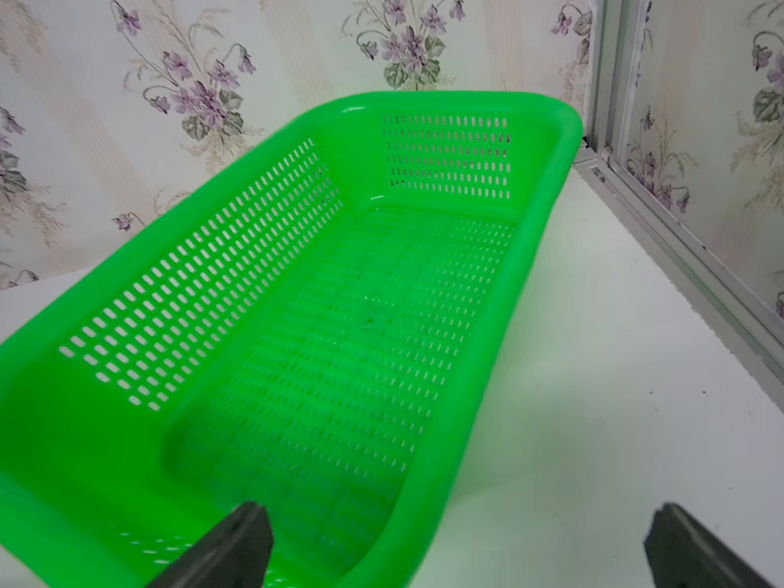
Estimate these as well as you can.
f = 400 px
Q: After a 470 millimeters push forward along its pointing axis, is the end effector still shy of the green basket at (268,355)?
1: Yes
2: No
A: 2
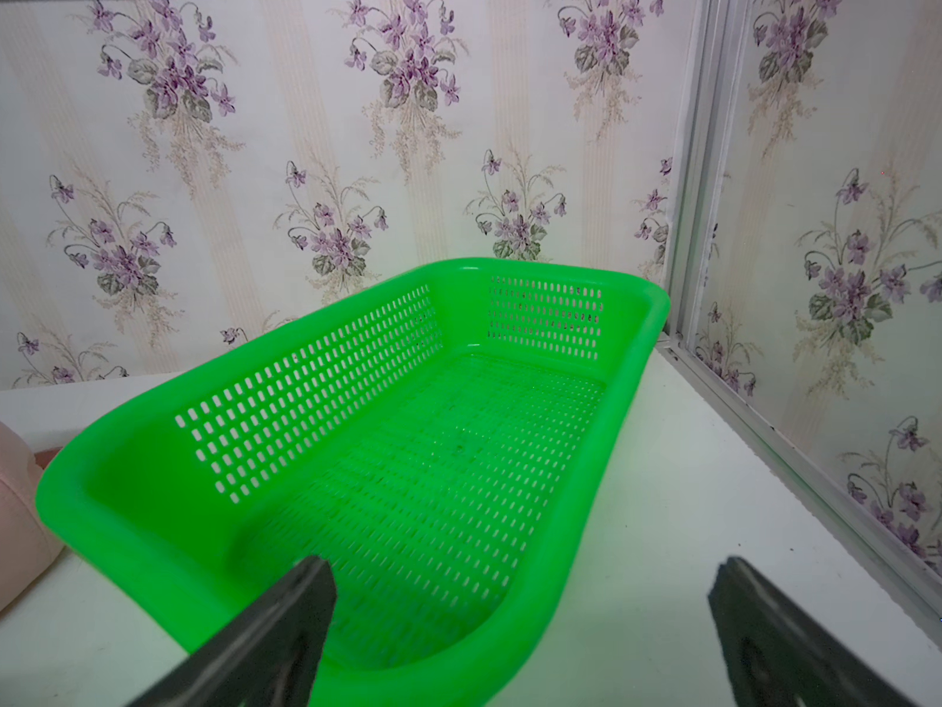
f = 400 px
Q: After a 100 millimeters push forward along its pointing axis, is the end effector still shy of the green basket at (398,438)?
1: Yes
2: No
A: 1
